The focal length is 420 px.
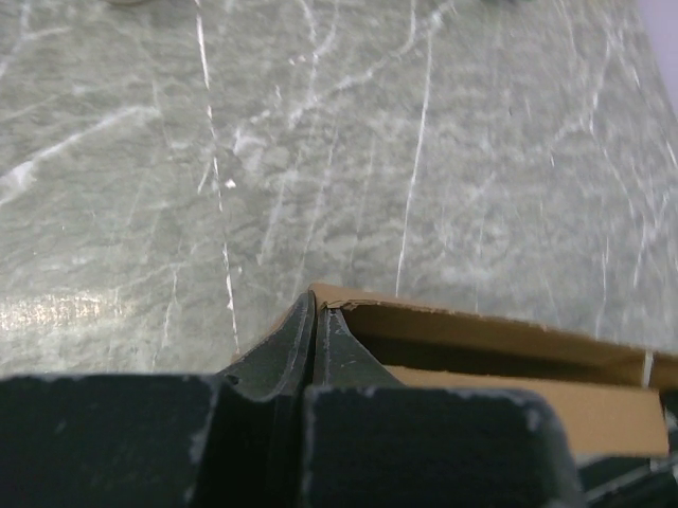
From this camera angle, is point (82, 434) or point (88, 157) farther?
point (88, 157)

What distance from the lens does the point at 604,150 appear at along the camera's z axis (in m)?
0.464

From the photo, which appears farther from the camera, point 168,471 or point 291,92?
point 291,92

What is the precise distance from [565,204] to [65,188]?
16.89 inches

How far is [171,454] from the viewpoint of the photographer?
0.031m

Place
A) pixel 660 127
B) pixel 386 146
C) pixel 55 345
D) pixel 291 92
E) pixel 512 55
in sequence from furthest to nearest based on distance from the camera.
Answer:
pixel 660 127 → pixel 512 55 → pixel 386 146 → pixel 291 92 → pixel 55 345

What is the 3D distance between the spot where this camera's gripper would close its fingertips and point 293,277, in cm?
14.3

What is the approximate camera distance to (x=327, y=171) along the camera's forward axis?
32.1 cm

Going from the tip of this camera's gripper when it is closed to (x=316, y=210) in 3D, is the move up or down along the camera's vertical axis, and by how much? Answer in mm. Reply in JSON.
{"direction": "up", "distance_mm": 52}

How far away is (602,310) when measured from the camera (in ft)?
1.308

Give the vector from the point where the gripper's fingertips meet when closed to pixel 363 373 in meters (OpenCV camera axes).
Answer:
(0.011, 0.005, -0.068)

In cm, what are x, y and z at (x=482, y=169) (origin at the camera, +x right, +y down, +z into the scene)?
(13.5, -8.1, 38.4)

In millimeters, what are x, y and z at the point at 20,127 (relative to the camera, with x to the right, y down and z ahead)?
(-192, -78, 249)

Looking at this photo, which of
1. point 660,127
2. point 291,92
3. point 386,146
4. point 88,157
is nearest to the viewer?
point 88,157

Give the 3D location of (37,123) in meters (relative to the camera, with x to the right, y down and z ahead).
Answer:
(-0.185, -0.082, 0.253)

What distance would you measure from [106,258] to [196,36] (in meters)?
0.179

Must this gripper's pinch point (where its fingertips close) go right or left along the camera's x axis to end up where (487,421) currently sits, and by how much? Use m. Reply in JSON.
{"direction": "right", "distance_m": 0.018}

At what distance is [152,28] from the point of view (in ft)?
0.971

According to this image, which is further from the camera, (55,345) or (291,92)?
(291,92)

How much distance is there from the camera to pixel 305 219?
0.999 feet

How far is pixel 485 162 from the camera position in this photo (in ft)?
1.271

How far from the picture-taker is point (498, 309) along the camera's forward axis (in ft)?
1.151

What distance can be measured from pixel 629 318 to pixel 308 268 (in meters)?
0.338

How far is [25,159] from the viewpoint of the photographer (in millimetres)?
246

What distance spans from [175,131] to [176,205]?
0.178ft

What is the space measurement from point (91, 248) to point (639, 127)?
59.8 cm

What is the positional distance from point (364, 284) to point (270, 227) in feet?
0.266
